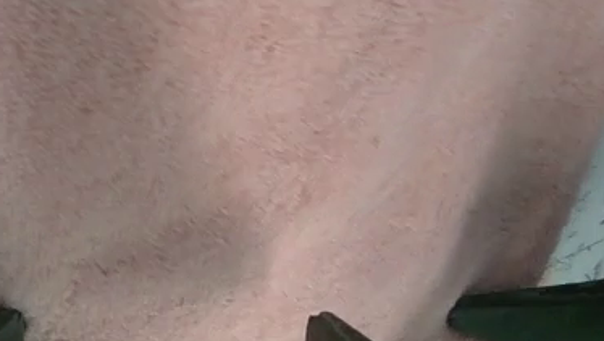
lens-to-point 201,58 distance ... 14.1 centimeters.
farther item, point 180,335 vs point 105,212 ... Point 180,335.
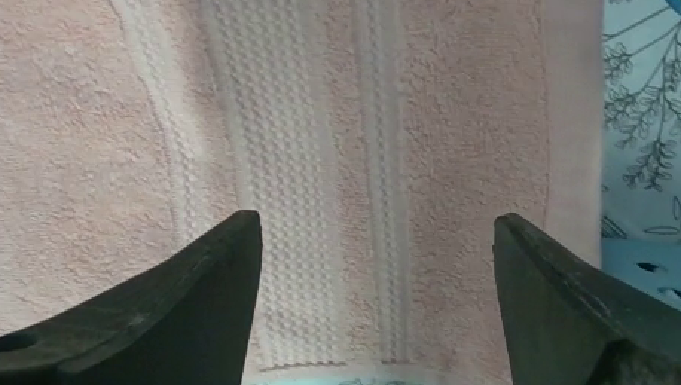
lens-to-point 356,115 distance ... 19.7 centimeters.
farther item, point 533,372 vs point 268,225 ... Point 268,225.
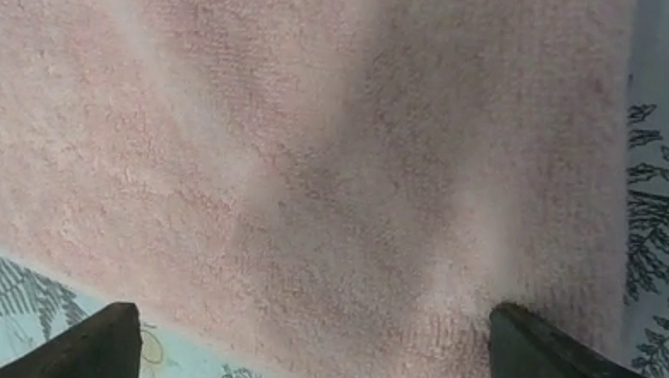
lens-to-point 562,277 distance ... 14.4 centimeters.
farther item, point 526,170 vs point 204,33 ... Point 204,33.
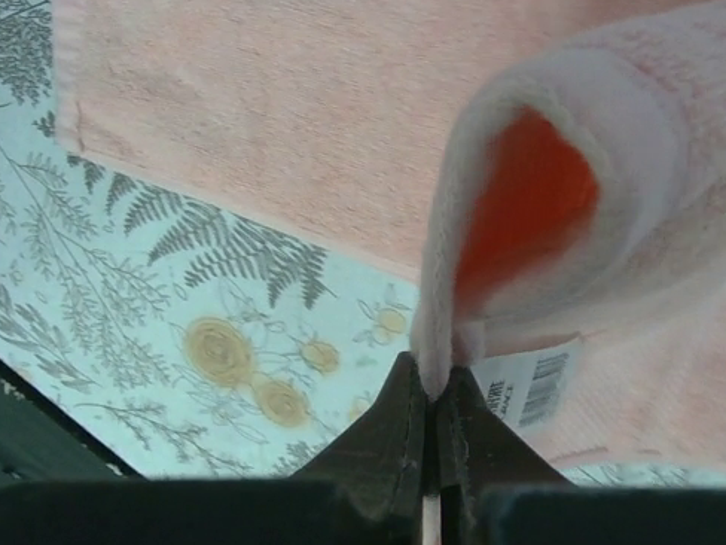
lens-to-point 287,137 distance ... 27.6 centimeters.
farther item, point 458,268 vs point 339,262 ... Point 339,262.
